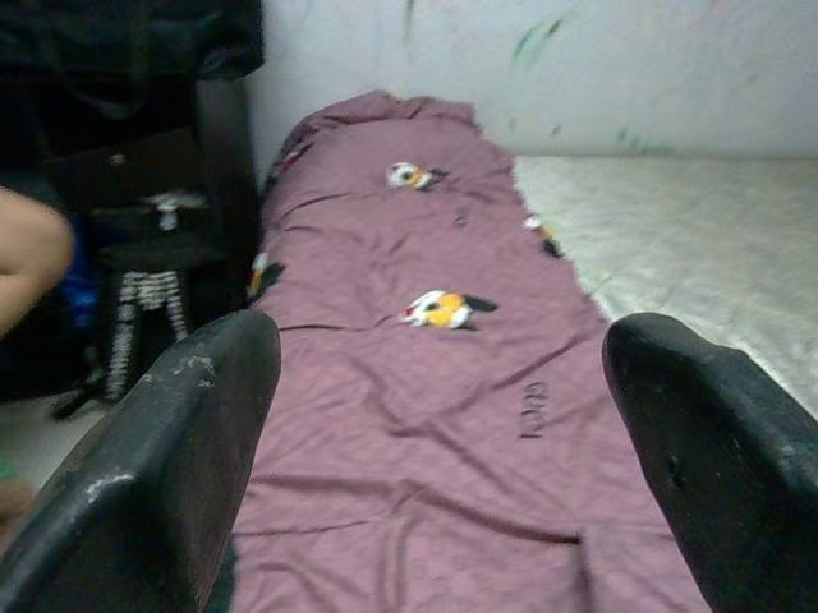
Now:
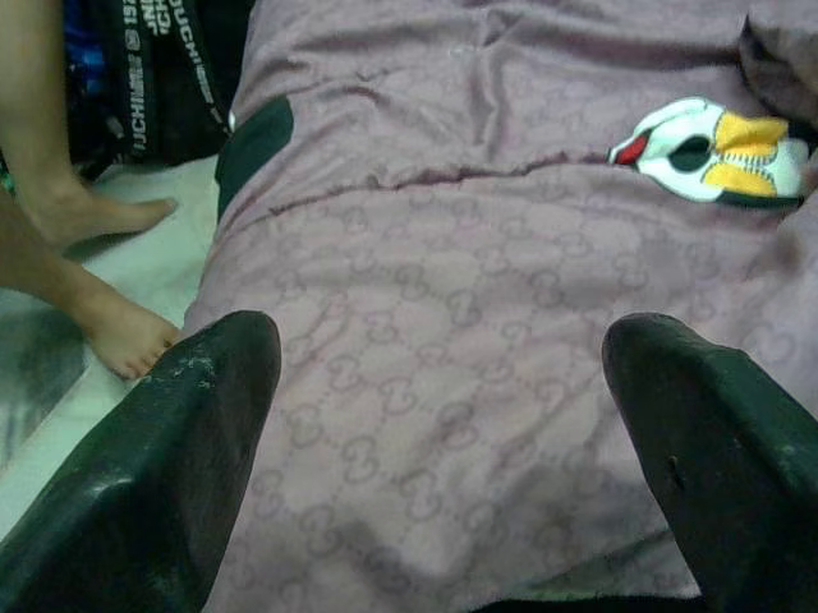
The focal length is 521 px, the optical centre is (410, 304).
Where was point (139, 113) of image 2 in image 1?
[120, 370]
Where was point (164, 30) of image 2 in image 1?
[157, 304]
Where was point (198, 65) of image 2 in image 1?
[182, 331]
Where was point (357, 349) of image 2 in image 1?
out of view
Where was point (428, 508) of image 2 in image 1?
out of view
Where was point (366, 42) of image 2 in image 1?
[306, 485]
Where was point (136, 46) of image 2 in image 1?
[128, 317]
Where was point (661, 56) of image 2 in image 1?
[528, 535]
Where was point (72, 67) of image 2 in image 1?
[67, 318]
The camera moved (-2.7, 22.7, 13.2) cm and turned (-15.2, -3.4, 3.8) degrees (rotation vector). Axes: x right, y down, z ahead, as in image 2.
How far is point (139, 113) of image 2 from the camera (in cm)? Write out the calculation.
Same point in image 1: (120, 370)
Lens distortion: small
With the camera's turn undone = (120, 370) rotated by (15.2, 3.4, -3.8) degrees = (160, 249)
Disparity in y = 249 - 113 = 136 px
Pixels from centre = 249 - 304 = -55 px
Depth = (focal length · move down - pixels from centre · move ahead) / disparity = (521 · 22.7 - (-55) · 13.2) / 136 = (11826.7 - (-726)) / 136 = 12552.7 / 136 = 92.3 cm
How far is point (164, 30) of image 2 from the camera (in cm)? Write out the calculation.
Same point in image 1: (157, 304)
Lens distortion: small
With the camera's turn undone = (157, 304) rotated by (15.2, 3.4, -3.8) degrees = (183, 181)
Disparity in y = 181 - 30 = 151 px
Pixels from centre = 181 - 304 = -123 px
Depth = (focal length · move down - pixels from centre · move ahead) / disparity = (521 · 22.7 - (-123) · 13.2) / 151 = (11826.7 - (-1623.6)) / 151 = 13450.3 / 151 = 89.1 cm
